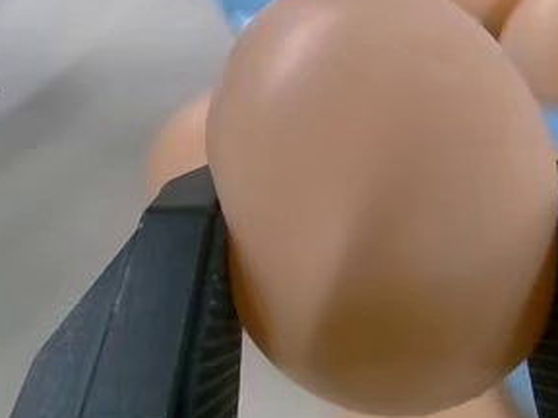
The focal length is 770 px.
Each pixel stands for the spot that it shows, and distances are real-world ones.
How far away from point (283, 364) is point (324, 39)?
32mm

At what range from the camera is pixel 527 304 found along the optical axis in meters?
0.075

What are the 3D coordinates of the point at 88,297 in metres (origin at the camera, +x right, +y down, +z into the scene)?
(-0.016, 0.007, 0.070)

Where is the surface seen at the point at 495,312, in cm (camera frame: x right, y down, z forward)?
(2.0, 1.0, 7.3)

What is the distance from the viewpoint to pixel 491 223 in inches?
2.78

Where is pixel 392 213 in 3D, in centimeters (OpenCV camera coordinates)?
(1.0, 0.0, 7.0)

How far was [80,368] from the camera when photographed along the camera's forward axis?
0.214 feet

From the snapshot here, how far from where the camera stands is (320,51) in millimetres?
74

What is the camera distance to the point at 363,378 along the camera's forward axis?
0.075 metres

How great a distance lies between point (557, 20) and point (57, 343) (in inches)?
6.68

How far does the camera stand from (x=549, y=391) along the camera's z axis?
0.081m

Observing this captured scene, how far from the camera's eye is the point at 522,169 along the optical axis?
0.237 ft

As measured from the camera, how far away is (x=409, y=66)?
7.2cm

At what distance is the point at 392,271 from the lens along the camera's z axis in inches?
2.80

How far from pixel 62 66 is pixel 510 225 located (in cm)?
25.5
